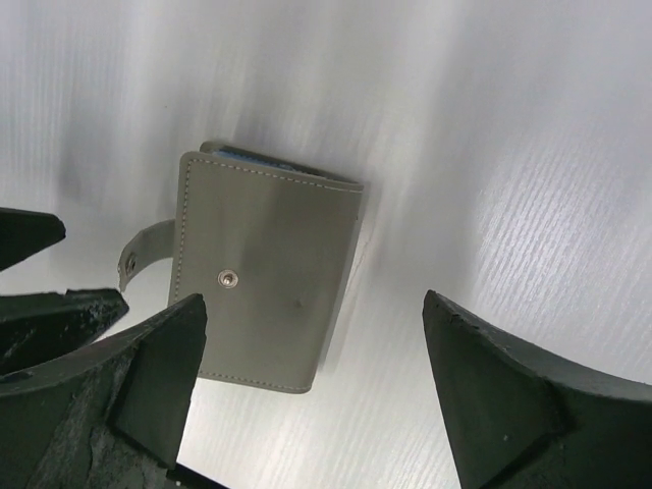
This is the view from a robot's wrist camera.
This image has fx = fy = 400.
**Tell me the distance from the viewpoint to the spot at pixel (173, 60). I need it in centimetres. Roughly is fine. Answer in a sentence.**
From where the picture was taken, the spot at pixel (173, 60) is about 19 cm away.

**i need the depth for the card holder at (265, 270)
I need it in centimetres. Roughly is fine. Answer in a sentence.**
In camera coordinates, the card holder at (265, 270) has a depth of 18 cm.

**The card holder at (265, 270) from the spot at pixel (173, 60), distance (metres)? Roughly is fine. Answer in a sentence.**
The estimated distance from the spot at pixel (173, 60) to the card holder at (265, 270) is 0.11 m.

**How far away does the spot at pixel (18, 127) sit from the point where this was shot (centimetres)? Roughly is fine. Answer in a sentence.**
The spot at pixel (18, 127) is at a depth of 22 cm.

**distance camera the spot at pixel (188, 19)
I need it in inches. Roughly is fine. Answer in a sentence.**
From the lens, the spot at pixel (188, 19) is about 7 in away.

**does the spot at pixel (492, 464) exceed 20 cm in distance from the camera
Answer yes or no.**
No

